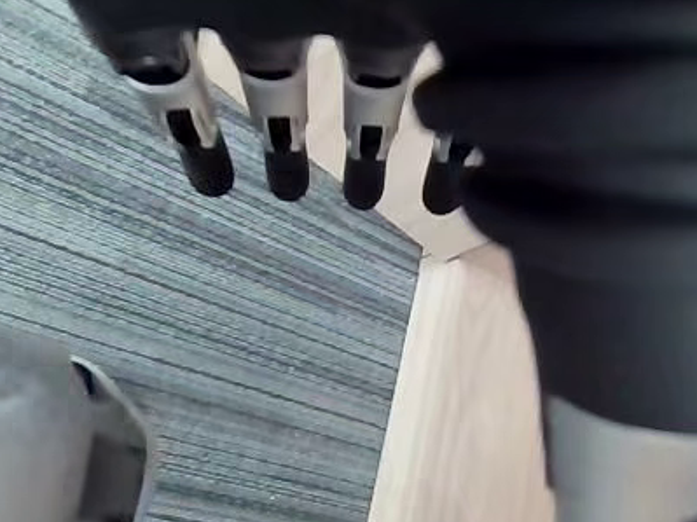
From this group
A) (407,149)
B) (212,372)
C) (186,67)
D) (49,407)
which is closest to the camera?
(49,407)

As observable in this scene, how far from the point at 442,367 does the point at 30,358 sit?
1.445 ft

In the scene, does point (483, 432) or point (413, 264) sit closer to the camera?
point (483, 432)

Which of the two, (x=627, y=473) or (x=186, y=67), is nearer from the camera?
(x=627, y=473)

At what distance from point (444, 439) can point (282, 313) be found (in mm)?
191

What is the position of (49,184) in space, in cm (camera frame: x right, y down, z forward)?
(-24.0, -6.1, 43.8)

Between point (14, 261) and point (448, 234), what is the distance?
1.179ft

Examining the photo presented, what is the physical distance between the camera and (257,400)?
470mm

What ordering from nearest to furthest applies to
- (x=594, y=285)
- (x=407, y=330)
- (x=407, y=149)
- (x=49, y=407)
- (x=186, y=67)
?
(x=594, y=285)
(x=49, y=407)
(x=186, y=67)
(x=407, y=149)
(x=407, y=330)

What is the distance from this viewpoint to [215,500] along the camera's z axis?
434 mm

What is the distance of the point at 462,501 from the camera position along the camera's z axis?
46.5 centimetres

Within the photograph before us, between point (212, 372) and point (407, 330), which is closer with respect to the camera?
point (212, 372)

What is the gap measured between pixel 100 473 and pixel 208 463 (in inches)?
14.79

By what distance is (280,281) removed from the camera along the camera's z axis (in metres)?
0.508

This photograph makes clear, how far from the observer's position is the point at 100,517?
97 mm

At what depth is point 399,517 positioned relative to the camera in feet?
1.510

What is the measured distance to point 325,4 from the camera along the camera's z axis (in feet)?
0.233

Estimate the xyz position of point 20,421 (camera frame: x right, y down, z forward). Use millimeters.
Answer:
(-52, 25, 84)

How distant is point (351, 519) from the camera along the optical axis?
0.483 meters

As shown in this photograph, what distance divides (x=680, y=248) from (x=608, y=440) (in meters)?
0.025

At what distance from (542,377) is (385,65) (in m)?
0.076

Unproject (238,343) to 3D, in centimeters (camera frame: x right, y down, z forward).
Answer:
(-9.9, 7.4, 47.5)

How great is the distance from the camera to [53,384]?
0.089 m
